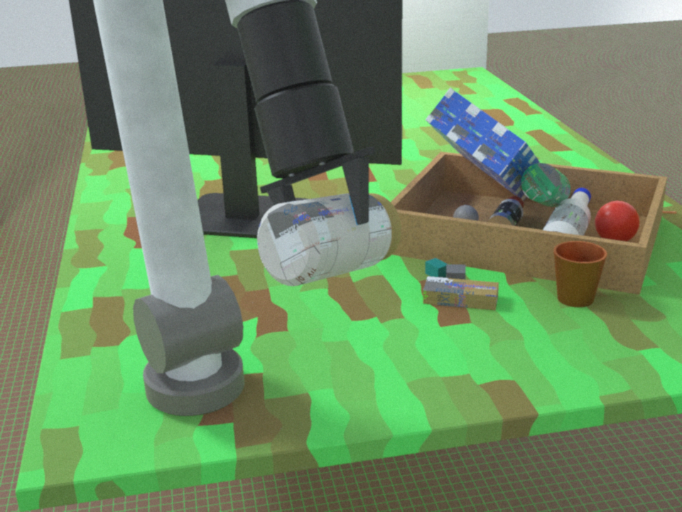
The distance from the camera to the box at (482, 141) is 139 cm.
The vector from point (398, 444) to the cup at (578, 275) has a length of 39 cm.
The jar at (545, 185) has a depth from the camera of 138 cm.
